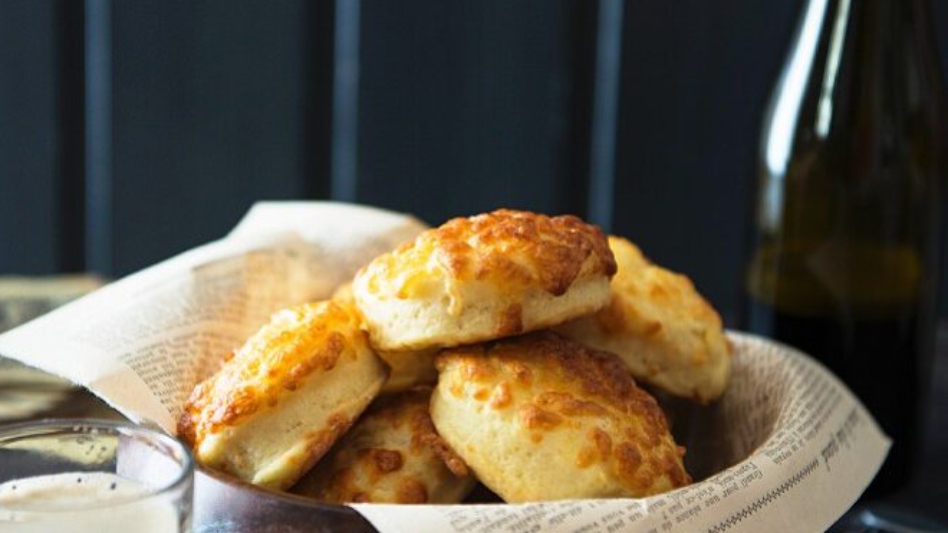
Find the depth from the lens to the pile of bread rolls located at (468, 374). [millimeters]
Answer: 669 mm or so.
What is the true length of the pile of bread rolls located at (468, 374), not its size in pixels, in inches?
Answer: About 6.0 in, I think.
